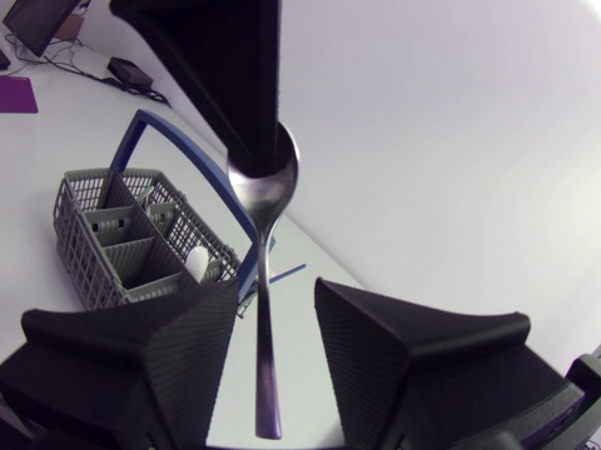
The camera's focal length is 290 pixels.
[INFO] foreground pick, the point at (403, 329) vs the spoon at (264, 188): the point at (403, 329)
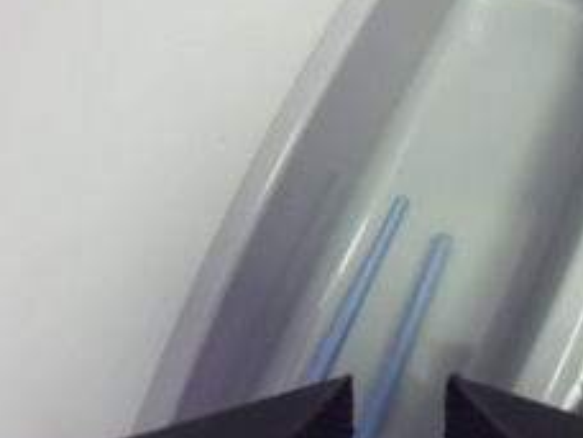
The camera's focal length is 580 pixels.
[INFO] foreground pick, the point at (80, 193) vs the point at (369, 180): the point at (369, 180)
